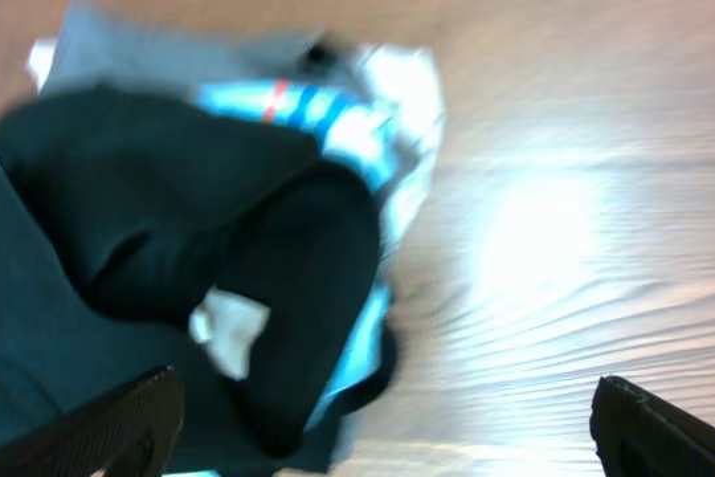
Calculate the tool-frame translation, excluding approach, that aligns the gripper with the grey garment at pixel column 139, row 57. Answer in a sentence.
The in-plane displacement from the gripper axis to the grey garment at pixel column 139, row 57 amounts to 17.9 cm to the left and 5.5 cm up.
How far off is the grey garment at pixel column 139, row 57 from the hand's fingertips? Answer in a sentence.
From the end effector fingertips to the grey garment at pixel column 139, row 57 it is 32.1 cm.
